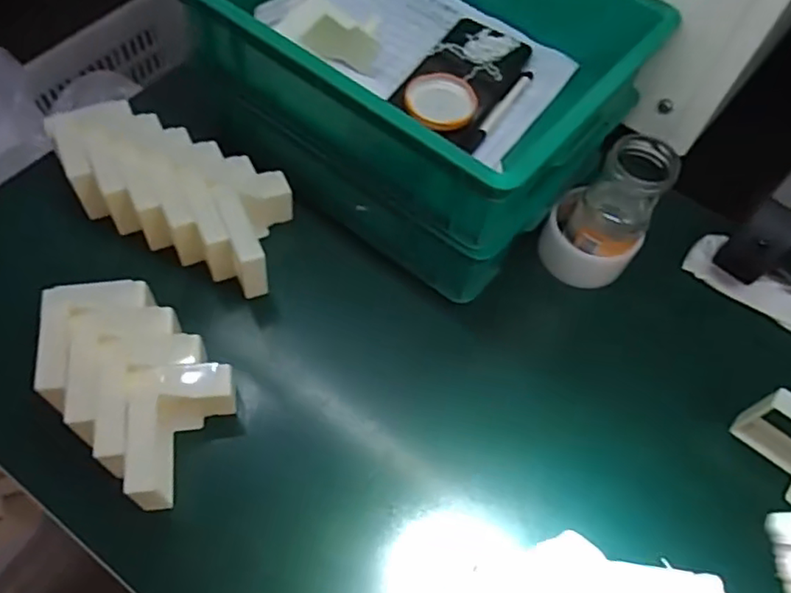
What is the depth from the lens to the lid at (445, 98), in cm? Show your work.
Edge pixels: (403, 102), (477, 102)
Actual span parallel to the image plane ~ 6.2 cm
Span in pixels = 477 - 403 = 74 px
Focal length ~ 590 px
Distance = focal length * actual span / span in pixels = 590 * 6.2 / 74 = 49.4 cm
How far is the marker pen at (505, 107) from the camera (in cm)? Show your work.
Edge pixels: (531, 72), (482, 132)
Actual span parallel to the image plane ~ 6.8 cm
Span in pixels = sqrt((531 - 482)**2 + (132 - 72)**2) = 77 px
Distance = focal length * actual span / span in pixels = 590 * 6.8 / 77 = 52.1 cm
